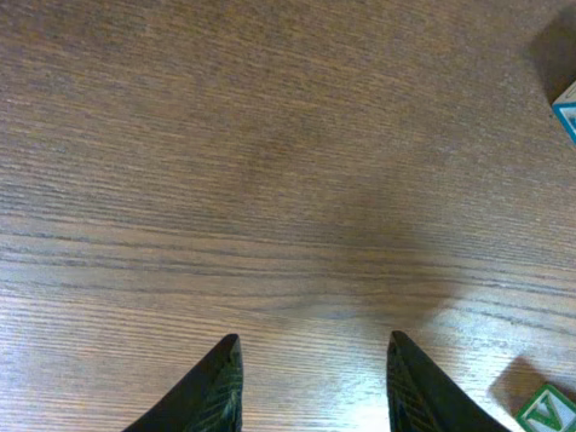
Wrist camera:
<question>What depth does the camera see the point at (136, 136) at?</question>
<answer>166 millimetres.</answer>
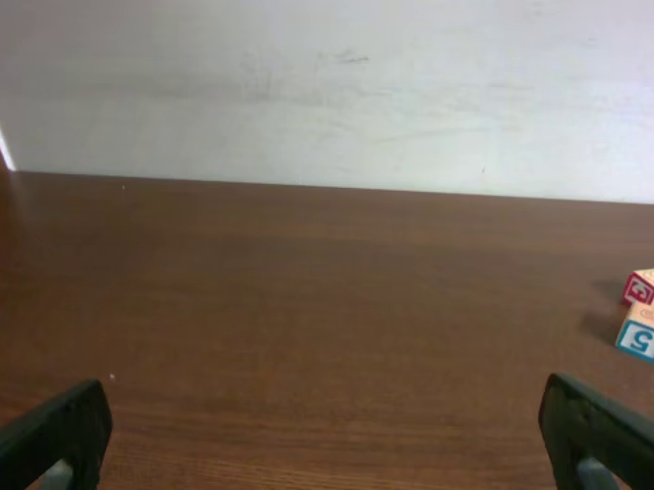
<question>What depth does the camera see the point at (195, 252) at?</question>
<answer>474 millimetres.</answer>
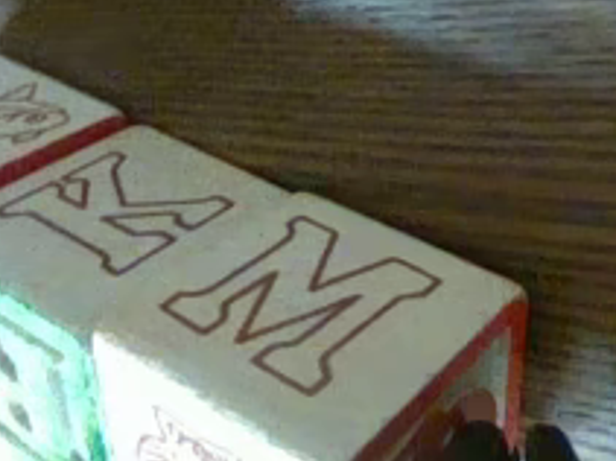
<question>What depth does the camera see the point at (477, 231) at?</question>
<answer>100 millimetres.</answer>
